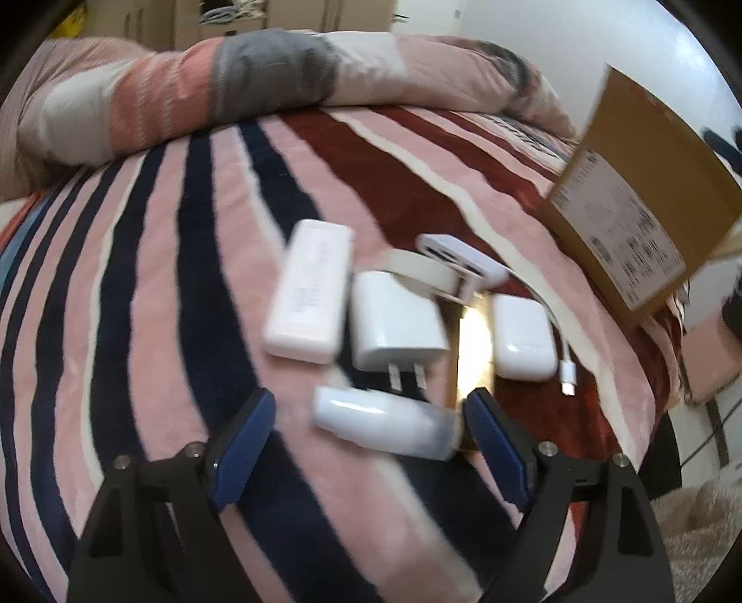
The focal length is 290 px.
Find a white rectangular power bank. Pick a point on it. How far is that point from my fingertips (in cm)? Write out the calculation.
Where the fingertips would meet: pixel (369, 388), depth ≈ 13.1 cm
White rectangular power bank: pixel (307, 311), depth ≈ 12.9 cm
Ahead = object depth - fingertip depth = 12.9 - 13.1 = -0.2 cm
Right of the fingertips ≈ -2.8 cm
Down from the fingertips ≈ -3.6 cm
Distance = √(ahead² + right² + down²) = √((-0.2)² + (-2.8)² + (-3.6)²) = 4.6 cm
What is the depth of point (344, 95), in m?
0.358
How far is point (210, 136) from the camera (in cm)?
29.0
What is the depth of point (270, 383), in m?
0.122
